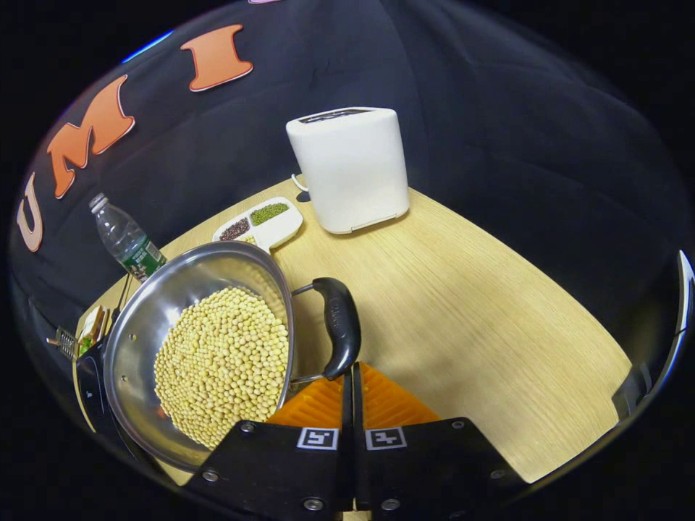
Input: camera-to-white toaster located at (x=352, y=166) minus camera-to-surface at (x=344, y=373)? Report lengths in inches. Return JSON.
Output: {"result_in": 4.4}
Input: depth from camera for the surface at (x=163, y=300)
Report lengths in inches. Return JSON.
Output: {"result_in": 9.5}
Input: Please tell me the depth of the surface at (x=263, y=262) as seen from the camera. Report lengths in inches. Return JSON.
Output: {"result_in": 8.5}
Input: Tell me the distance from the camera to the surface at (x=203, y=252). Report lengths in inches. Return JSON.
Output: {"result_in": 9.9}
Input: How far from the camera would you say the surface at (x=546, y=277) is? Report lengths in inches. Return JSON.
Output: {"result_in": 7.3}
